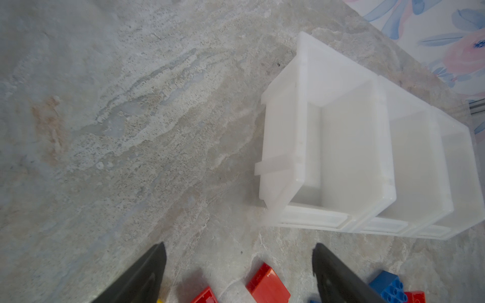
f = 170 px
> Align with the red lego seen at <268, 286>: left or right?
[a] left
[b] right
[b] right
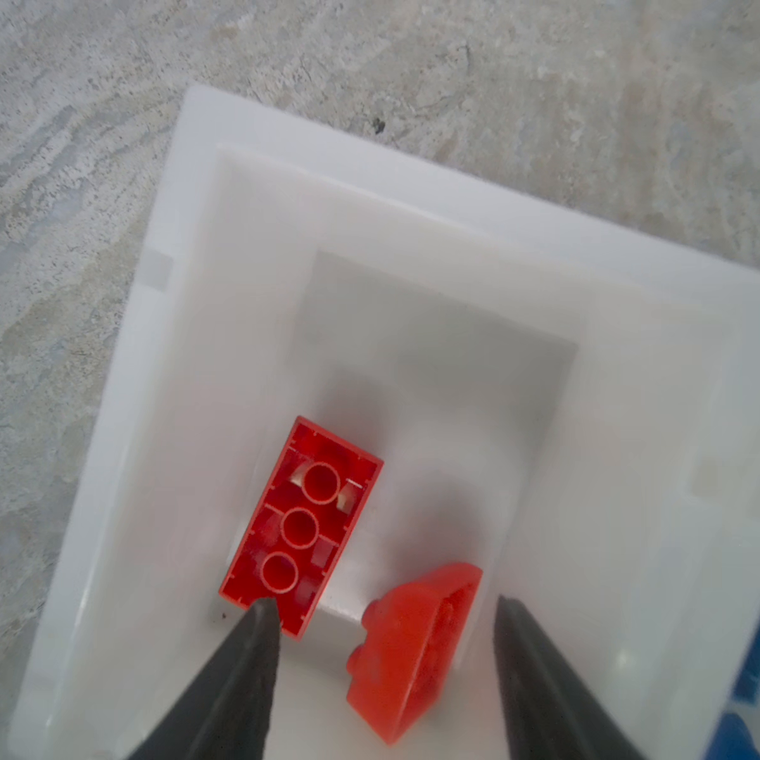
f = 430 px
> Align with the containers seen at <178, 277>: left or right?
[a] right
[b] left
[b] left
